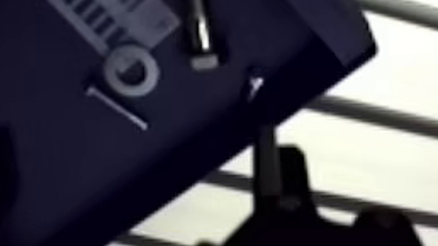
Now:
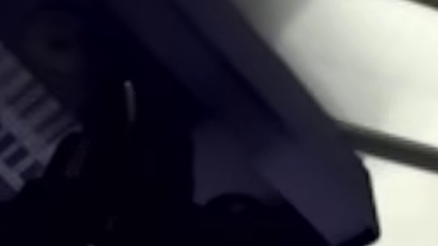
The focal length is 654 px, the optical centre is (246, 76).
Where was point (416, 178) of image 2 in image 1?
[407, 30]
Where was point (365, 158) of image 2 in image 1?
[366, 13]
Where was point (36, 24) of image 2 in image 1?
out of view
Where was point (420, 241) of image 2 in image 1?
[413, 87]
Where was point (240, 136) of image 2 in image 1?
out of view
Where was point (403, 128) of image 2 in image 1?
out of view
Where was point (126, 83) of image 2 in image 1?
out of view
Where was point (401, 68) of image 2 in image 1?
out of view
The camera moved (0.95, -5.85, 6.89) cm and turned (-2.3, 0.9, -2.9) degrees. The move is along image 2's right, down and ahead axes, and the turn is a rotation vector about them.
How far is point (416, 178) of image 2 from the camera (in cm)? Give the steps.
In image 1: (407, 30)
Lens distortion: too large to triangulate
Estimated depth ≈ 19.6 cm
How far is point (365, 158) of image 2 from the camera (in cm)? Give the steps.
In image 1: (366, 13)
Lens distortion: small
With the camera's turn undone = (366, 13) rotated by (2.3, -0.9, 2.9) degrees = (360, -7)
Parallax in y = -7 - 158 = -165 px
Pixels from centre = -7 - 76 = -83 px
Depth = (focal length × move down - pixels from centre × move ahead) / parallax = (654 × (-5.85) - (-83) × 6.89) / (-165) = (-3825.9 - (-571.87)) / (-165) = -3254.03 / (-165) = 19.7 cm
